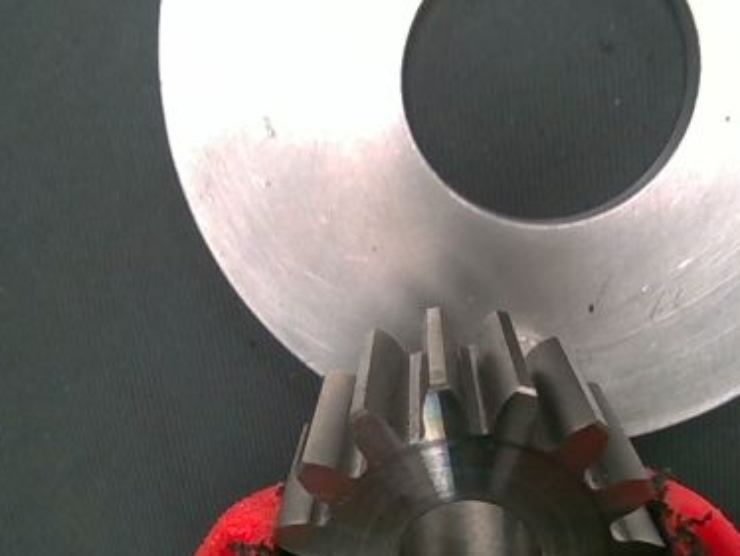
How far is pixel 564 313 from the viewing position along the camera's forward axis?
5.47 inches

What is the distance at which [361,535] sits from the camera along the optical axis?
0.079 metres

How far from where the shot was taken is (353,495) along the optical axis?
78mm

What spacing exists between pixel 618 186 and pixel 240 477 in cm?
9.5

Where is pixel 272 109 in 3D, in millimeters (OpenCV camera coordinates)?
(-17, -29, 137)

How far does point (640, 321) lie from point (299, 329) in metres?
0.063

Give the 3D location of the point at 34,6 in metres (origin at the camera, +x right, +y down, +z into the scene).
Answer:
(-0.062, -0.050, 0.145)

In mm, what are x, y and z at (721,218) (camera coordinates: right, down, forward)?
(62, -10, 133)

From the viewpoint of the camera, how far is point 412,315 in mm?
142

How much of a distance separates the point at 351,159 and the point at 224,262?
0.099 ft

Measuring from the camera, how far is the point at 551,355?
0.092 meters

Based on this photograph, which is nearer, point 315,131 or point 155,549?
point 315,131

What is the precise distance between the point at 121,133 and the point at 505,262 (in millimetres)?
76

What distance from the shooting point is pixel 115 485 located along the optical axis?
16.3 cm

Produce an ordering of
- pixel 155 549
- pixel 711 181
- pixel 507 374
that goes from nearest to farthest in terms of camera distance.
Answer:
pixel 507 374, pixel 711 181, pixel 155 549

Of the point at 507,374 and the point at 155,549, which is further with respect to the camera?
the point at 155,549

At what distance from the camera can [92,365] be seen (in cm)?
15.8

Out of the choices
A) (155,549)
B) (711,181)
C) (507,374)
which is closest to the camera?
(507,374)

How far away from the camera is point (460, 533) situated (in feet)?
0.263

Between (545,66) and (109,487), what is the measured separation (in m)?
0.123

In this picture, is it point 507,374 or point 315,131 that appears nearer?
point 507,374

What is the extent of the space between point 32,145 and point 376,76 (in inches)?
2.70

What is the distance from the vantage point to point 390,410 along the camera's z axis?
3.15 inches
